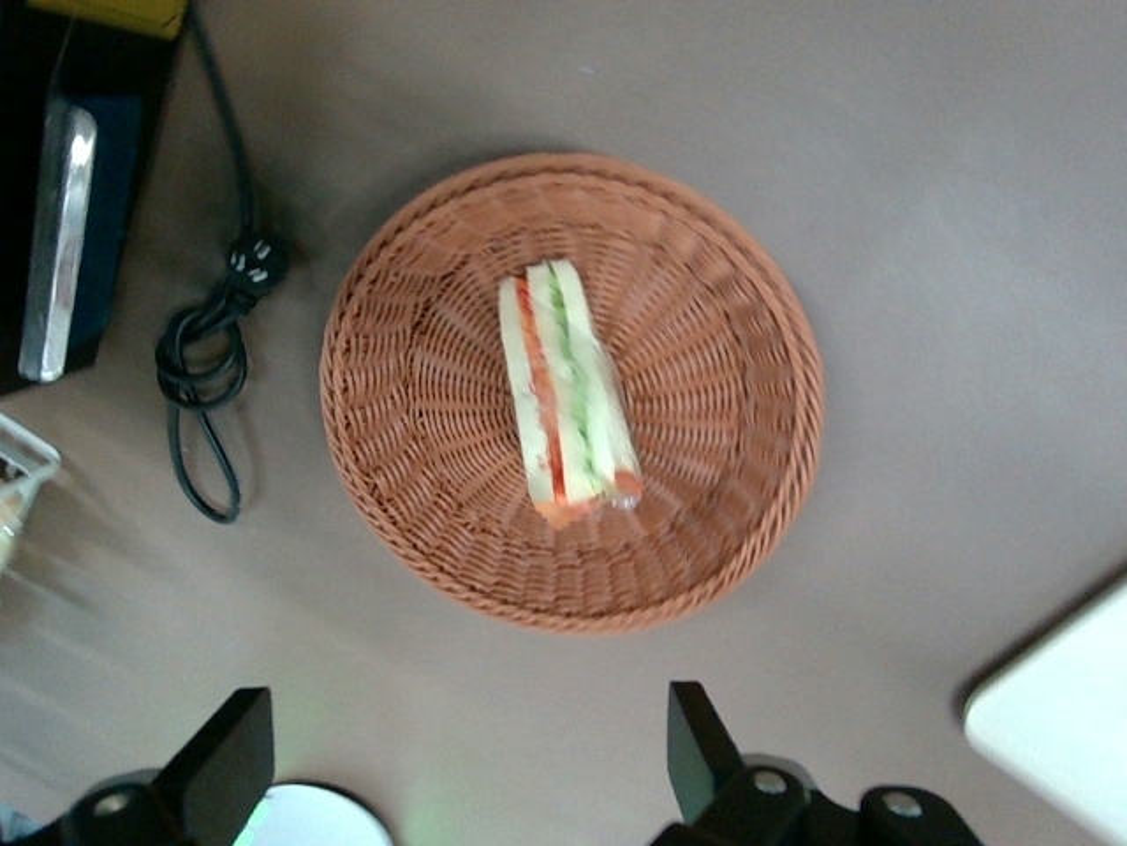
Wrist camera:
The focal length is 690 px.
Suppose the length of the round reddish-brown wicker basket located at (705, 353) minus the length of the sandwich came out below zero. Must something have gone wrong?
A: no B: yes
B
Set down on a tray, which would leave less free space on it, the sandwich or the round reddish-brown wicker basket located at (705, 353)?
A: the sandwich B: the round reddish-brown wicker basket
B
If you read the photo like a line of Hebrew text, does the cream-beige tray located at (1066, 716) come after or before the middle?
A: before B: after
A
